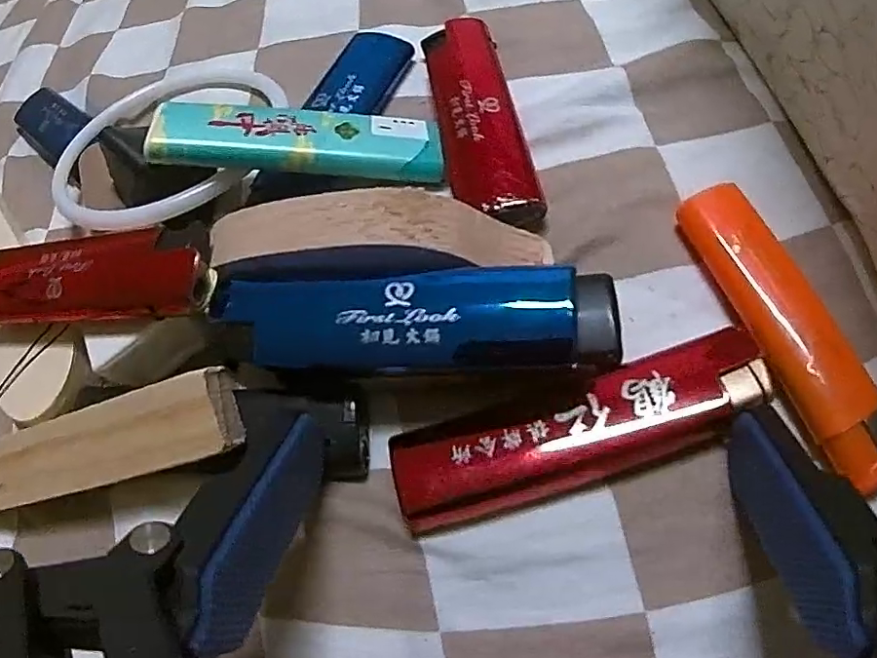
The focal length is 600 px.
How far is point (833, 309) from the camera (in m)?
0.135
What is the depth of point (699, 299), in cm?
13.8
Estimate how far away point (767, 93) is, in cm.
17.3
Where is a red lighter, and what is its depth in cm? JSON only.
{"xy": [491, 174], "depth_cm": 15.0}
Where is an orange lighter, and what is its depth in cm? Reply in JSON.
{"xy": [811, 359], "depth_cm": 11.8}
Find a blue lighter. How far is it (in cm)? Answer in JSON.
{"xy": [454, 319], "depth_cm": 11.6}
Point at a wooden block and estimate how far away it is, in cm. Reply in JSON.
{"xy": [183, 420], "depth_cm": 10.5}
